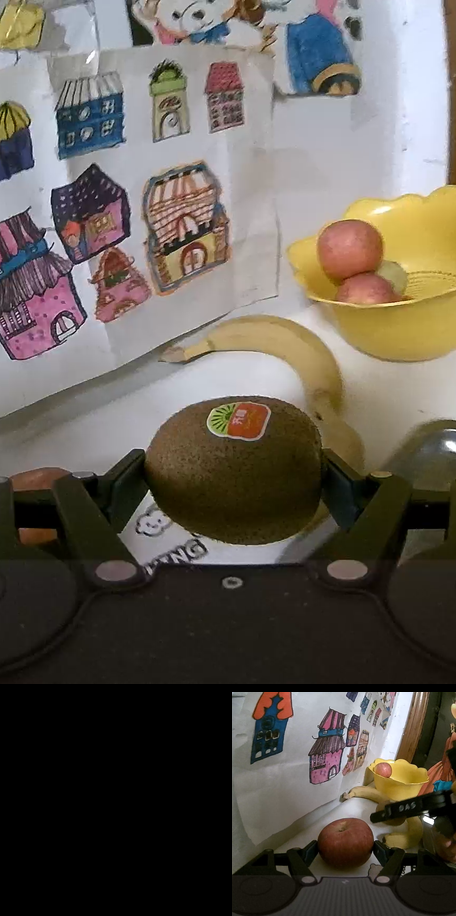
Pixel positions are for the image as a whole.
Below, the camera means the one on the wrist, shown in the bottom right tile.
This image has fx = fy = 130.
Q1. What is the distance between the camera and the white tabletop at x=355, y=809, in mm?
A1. 298 mm.

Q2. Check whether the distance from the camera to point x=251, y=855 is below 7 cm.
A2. No.

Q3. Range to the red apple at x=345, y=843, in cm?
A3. 12.3 cm.

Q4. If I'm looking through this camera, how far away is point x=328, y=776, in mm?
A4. 199 mm.

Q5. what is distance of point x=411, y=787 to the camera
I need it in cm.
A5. 33.6 cm.

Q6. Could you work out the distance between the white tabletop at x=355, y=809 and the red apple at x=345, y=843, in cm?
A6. 17.9 cm.

